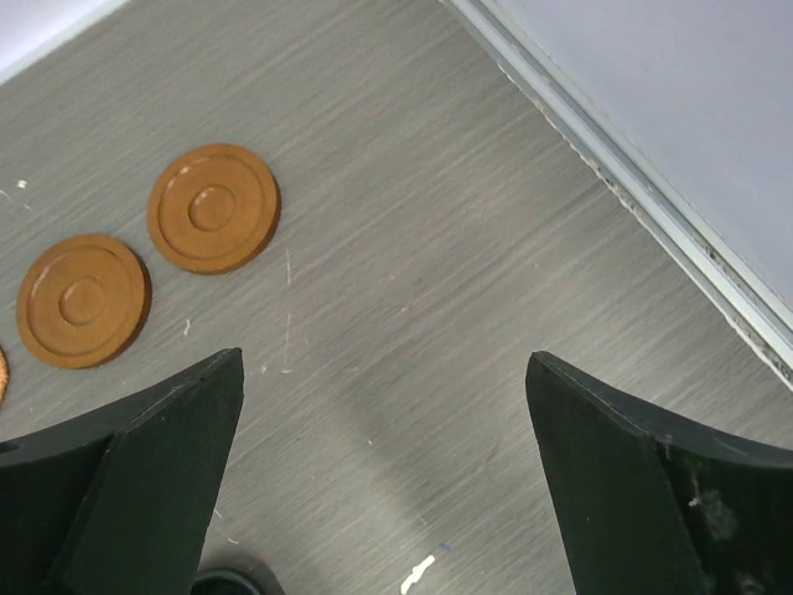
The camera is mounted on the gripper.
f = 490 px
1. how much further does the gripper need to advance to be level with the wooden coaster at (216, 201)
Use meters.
0.23 m.
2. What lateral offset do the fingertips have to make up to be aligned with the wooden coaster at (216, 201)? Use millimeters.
Left 138 mm.
